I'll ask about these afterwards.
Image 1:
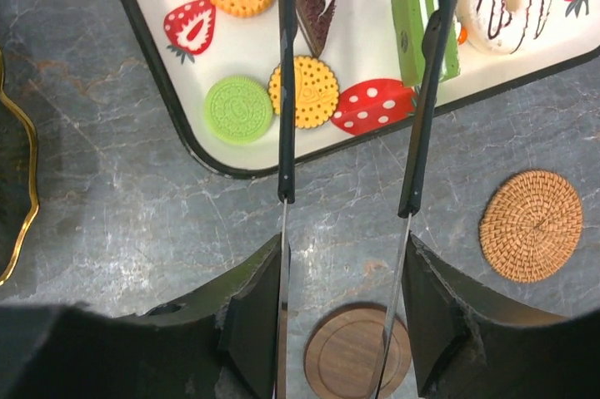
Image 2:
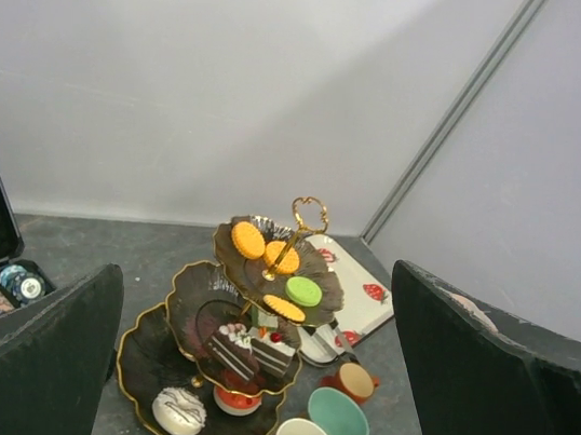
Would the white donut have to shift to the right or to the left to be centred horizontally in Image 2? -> Right.
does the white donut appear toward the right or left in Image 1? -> Right.
